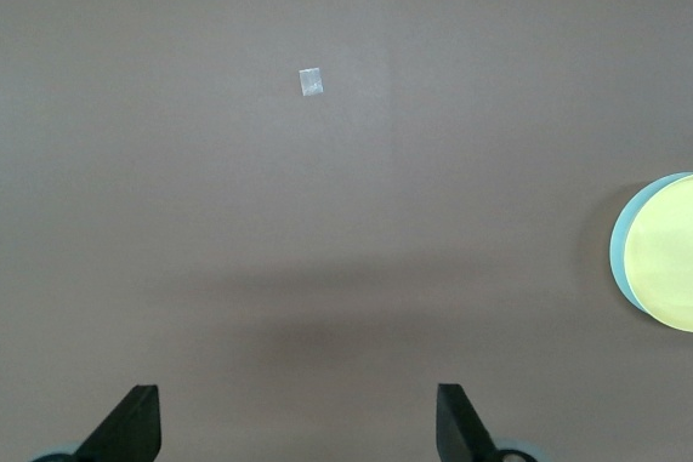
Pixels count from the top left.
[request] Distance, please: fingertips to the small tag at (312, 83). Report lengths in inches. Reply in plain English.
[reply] The distance from the fingertips to the small tag at (312, 83) is 17.3 inches.
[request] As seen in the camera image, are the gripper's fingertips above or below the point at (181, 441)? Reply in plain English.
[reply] The gripper's fingertips appear above the point at (181, 441) in the camera image.
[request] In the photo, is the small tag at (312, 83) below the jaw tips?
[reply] No.
